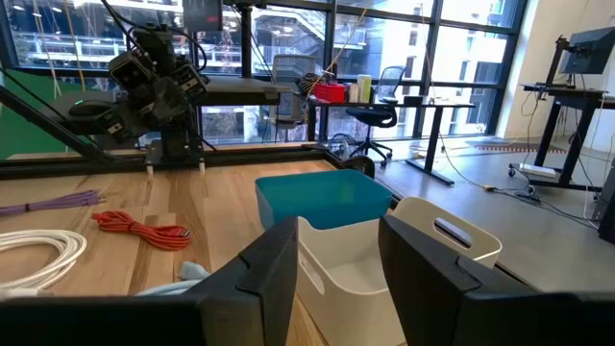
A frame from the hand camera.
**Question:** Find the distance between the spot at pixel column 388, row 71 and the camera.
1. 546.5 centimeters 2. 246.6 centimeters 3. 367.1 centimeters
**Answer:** 3. 367.1 centimeters

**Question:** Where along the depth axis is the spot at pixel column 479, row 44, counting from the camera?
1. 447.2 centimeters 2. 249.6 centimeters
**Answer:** 1. 447.2 centimeters

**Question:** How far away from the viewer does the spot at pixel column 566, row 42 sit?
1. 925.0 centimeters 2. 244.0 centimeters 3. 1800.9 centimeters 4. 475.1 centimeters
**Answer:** 2. 244.0 centimeters

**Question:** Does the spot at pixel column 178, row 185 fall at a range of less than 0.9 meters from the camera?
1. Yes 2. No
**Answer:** 1. Yes

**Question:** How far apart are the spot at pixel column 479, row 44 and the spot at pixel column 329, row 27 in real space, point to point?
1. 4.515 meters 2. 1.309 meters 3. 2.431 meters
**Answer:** 3. 2.431 meters

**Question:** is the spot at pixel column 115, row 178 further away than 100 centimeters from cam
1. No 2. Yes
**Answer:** 1. No

